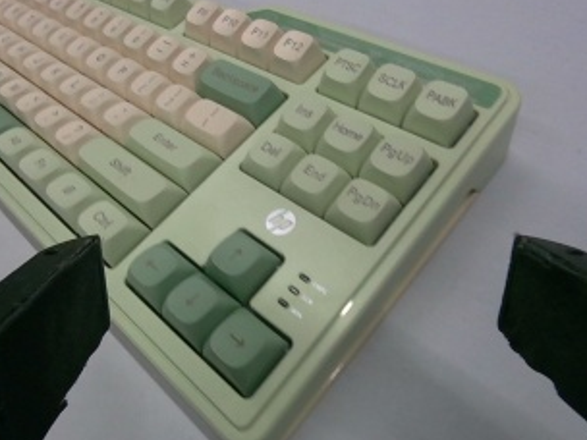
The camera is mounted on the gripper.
distance camera pixel [269, 141]
Use centimeters. Leave out the unit.
Answer:
14.9
Distance of pixel [223, 390] from camera < 23 cm? Reply YES or NO.
Answer:
YES
Is pixel [14, 381] more than 10 cm from where the picture was taken? Reply YES or NO.
Answer:
NO
Which is closer to the camera if you compare pixel [190, 413] and pixel [477, 97]?
Answer:
pixel [190, 413]
